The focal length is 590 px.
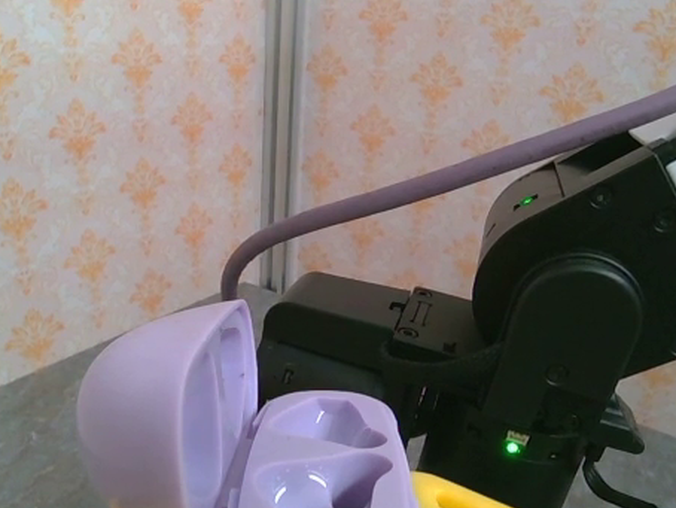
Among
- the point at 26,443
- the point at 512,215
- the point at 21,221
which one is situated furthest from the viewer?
the point at 21,221

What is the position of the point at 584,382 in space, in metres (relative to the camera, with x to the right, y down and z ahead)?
(0.068, 0.035, 0.161)

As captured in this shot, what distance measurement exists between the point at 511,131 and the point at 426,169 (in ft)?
0.339

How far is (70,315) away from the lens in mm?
576

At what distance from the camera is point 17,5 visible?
18.46 inches

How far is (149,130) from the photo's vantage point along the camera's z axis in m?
0.608

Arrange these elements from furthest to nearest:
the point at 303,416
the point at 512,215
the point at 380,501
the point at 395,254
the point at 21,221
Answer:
the point at 395,254 → the point at 21,221 → the point at 512,215 → the point at 303,416 → the point at 380,501

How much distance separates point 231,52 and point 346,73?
0.135m

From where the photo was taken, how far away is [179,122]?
0.639 meters

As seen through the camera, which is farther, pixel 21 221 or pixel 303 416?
pixel 21 221

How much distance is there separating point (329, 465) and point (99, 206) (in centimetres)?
56.7

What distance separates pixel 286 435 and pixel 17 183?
0.512 metres

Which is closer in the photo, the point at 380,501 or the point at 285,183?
the point at 380,501

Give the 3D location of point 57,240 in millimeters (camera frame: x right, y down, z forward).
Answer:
(-267, -13, 547)

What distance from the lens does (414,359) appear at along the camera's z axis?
20.0 centimetres

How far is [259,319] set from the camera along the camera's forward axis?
69.3 centimetres

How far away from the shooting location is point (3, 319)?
20.32 inches

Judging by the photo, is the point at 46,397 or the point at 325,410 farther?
the point at 46,397

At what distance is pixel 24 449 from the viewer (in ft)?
1.469

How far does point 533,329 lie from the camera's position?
0.161m

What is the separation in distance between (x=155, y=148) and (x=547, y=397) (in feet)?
1.770

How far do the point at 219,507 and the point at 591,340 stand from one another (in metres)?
0.124

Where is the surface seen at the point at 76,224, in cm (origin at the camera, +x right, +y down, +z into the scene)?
(-25.4, -2.9, 56.0)
